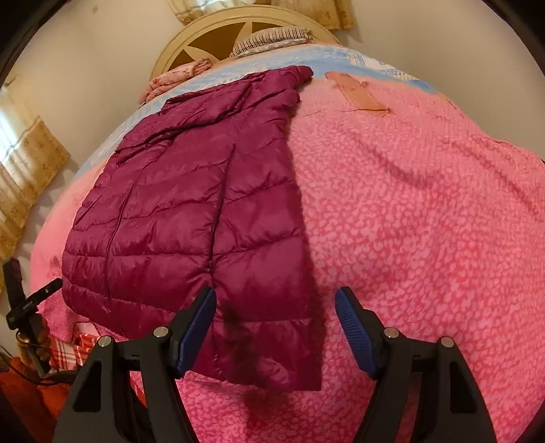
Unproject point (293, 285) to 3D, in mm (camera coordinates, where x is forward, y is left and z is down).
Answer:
(113, -11, 29)

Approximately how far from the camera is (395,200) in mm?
124

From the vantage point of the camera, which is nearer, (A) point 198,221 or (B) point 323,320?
(B) point 323,320

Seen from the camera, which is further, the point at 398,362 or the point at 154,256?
the point at 154,256

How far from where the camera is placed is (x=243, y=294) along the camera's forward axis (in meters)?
0.12

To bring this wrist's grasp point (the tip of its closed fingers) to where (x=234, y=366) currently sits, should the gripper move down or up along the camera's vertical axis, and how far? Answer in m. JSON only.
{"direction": "down", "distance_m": 0.046}

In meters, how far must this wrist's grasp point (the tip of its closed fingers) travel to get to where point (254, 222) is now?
0.05

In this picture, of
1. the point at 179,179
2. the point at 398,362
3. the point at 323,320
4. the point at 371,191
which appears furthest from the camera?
the point at 179,179

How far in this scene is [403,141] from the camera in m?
0.15

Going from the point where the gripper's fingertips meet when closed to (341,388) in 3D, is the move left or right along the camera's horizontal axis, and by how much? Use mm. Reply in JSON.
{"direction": "right", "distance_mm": 36}

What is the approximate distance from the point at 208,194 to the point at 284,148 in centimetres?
7.6

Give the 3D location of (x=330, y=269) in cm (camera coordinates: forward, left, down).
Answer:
(12.4, -3.5, 2.3)

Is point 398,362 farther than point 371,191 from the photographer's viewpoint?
No

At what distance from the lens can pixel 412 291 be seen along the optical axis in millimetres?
96

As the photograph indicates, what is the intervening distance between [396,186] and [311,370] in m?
0.13

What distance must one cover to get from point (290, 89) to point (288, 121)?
3.30 inches

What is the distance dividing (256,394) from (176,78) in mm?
1665

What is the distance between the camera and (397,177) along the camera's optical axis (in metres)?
0.13

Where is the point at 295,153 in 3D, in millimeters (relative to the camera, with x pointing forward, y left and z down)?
(181, -20, -72)

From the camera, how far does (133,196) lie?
0.20 m

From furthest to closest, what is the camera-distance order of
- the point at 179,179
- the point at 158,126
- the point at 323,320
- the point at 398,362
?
1. the point at 158,126
2. the point at 179,179
3. the point at 323,320
4. the point at 398,362

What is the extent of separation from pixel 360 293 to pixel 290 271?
4.6 centimetres

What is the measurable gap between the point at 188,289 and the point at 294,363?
8.6 centimetres

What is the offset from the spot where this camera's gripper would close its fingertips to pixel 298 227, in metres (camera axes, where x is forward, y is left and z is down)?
(0.001, -0.015, -0.040)

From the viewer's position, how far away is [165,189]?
0.616 ft

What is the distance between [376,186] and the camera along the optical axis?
5.34 inches

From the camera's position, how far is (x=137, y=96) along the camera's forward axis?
1511 millimetres
